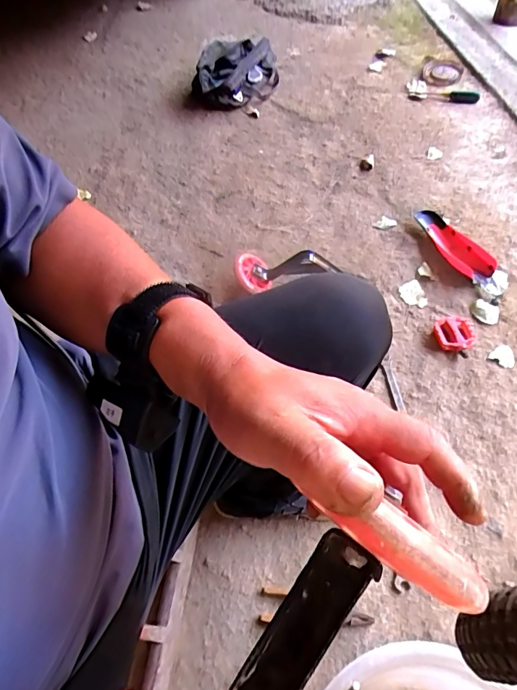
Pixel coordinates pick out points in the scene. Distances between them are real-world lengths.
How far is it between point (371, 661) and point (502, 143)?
1247 millimetres

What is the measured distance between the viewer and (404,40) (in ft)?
4.616

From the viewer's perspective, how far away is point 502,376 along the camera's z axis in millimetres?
856

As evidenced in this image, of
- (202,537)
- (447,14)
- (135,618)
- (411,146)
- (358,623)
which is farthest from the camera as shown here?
(447,14)

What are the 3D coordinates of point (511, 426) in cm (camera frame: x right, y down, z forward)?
(47.3, 15.2, 80.9)

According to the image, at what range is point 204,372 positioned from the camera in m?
0.248

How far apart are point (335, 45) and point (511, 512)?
1.740 metres

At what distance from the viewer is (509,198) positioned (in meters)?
1.085

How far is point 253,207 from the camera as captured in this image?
116.4 centimetres

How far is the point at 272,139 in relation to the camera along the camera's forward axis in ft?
4.500

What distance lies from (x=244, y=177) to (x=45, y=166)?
1029mm

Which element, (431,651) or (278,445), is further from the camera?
(431,651)

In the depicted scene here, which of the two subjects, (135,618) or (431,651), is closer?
(135,618)

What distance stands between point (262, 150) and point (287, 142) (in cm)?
11.3

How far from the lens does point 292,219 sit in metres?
1.162

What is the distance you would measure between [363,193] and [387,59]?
1.929 ft

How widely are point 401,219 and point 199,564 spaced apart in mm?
893

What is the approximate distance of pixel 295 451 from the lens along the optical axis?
181mm

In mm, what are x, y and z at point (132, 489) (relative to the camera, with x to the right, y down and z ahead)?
(-99, 113, 339)

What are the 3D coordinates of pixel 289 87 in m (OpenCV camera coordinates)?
(0.114, -0.951, 1.597)

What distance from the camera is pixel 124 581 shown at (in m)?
0.310

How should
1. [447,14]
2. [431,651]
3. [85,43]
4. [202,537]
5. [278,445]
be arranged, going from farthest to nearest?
1. [85,43]
2. [447,14]
3. [202,537]
4. [431,651]
5. [278,445]

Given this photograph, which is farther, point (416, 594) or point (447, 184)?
point (447, 184)
